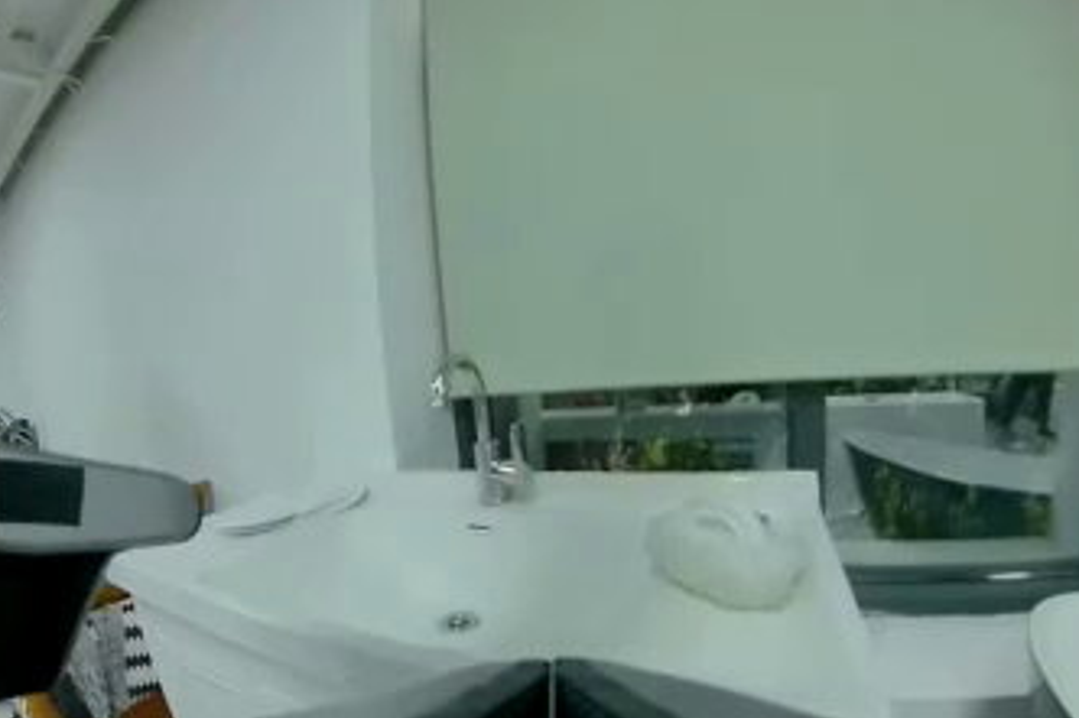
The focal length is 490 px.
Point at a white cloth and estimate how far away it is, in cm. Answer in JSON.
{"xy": [736, 544], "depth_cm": 46.4}
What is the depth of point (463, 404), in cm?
116.9
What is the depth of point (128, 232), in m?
1.286
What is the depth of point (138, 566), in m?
0.532
